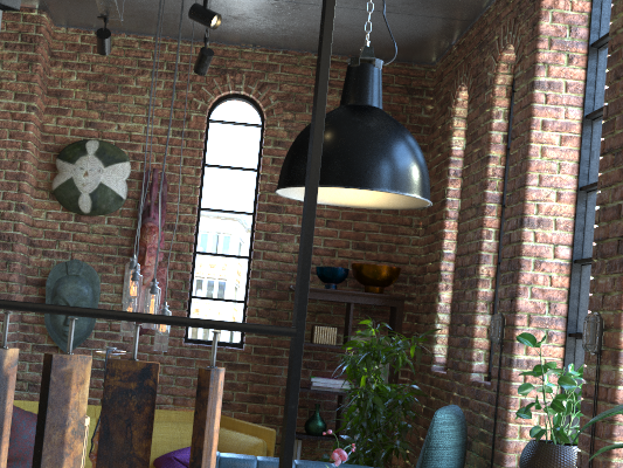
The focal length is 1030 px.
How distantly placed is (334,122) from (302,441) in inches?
162

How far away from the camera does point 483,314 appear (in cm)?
560

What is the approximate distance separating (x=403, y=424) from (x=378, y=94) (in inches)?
118

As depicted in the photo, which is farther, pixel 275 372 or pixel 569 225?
pixel 275 372

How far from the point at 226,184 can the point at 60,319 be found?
1.49 meters

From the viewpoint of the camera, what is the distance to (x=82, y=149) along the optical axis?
6.91 metres

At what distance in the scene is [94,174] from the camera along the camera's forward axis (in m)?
6.88

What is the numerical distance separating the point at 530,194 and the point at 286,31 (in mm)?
2489

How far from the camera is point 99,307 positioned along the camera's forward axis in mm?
6955

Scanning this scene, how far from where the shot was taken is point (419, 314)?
702 cm

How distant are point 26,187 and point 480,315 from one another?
3.05 m

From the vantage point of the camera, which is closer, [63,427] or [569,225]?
[63,427]

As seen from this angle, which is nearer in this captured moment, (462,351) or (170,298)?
(462,351)

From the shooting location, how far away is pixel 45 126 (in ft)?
23.0

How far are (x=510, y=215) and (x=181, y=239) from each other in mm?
2690

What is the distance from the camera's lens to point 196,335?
7140 mm

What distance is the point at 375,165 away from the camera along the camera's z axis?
3241 mm

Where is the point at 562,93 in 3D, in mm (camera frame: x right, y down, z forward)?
(1182, -666, 4987)

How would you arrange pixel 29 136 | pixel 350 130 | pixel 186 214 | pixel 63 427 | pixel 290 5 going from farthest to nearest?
pixel 186 214, pixel 29 136, pixel 290 5, pixel 350 130, pixel 63 427

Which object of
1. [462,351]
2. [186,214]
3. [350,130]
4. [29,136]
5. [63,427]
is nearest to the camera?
[63,427]

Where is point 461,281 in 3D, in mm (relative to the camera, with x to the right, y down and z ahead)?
(848, 271, 5946)

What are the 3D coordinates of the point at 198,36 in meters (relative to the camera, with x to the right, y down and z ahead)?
(-0.79, -1.36, 7.09)

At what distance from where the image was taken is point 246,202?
7248mm
